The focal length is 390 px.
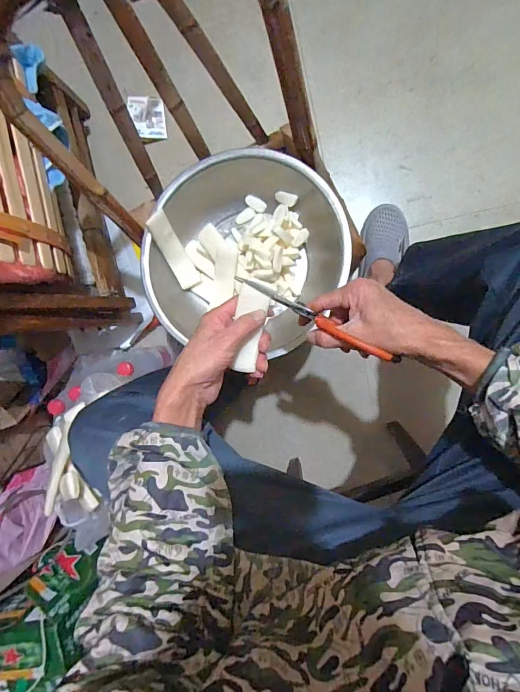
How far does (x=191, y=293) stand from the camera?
70.9 centimetres

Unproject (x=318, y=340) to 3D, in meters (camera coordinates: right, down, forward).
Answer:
(0.066, -0.006, 0.442)

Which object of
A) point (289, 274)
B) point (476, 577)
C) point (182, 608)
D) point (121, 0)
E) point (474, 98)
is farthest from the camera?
point (474, 98)

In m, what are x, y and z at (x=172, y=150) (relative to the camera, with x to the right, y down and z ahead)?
(-0.223, -0.501, 0.994)

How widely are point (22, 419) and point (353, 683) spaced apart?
82.4 cm

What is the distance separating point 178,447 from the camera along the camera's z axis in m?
0.390

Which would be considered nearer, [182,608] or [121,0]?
[182,608]

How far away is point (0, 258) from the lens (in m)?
0.553

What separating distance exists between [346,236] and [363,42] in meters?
0.637

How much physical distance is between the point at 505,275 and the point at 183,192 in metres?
0.636

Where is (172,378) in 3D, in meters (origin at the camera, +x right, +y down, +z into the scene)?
(-0.096, 0.035, 0.424)

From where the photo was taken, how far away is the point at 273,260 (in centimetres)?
63.9

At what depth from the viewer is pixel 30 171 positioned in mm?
652

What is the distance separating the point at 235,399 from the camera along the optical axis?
0.995 metres

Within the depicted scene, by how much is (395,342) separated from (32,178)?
0.641 metres

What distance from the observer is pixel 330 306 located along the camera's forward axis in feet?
1.485

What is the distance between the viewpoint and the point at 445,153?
89.6 centimetres

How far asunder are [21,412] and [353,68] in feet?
3.578

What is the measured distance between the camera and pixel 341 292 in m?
0.441

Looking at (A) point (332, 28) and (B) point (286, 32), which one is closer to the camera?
(B) point (286, 32)

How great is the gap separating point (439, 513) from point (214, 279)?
48.9 centimetres

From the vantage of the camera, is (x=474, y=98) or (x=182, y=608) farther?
(x=474, y=98)

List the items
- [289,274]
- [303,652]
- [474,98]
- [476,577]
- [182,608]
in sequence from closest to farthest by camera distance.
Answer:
1. [476,577]
2. [303,652]
3. [182,608]
4. [289,274]
5. [474,98]
